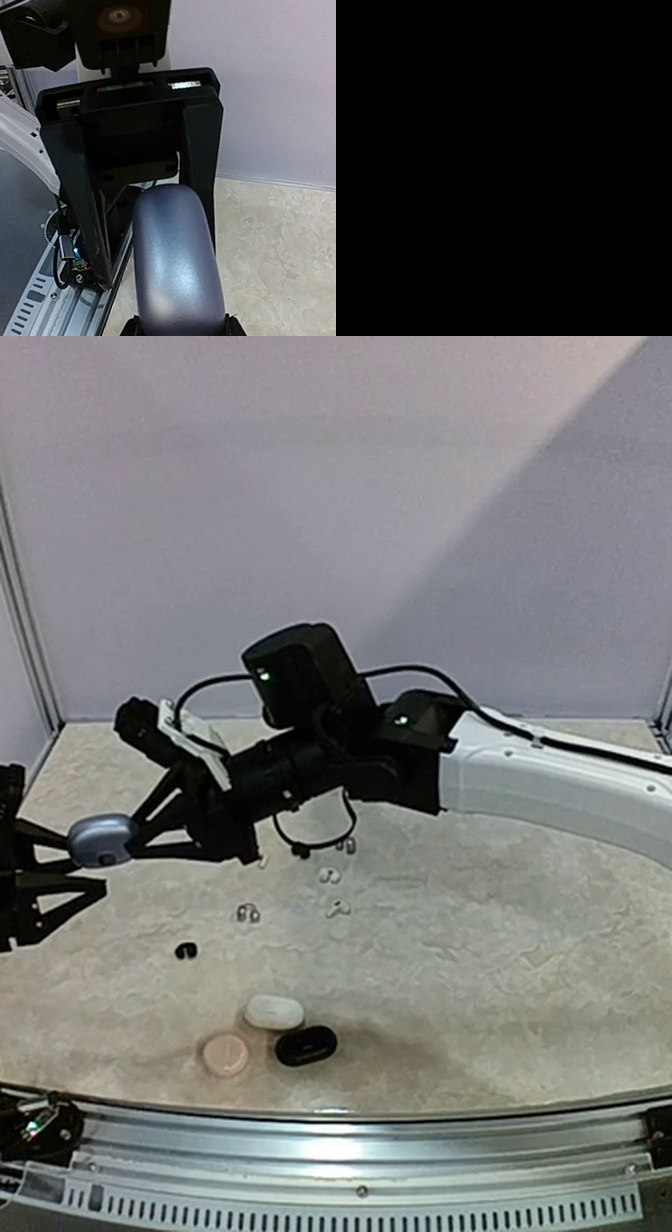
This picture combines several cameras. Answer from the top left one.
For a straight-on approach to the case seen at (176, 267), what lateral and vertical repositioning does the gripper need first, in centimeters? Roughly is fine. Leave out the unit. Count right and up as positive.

(0, 3)

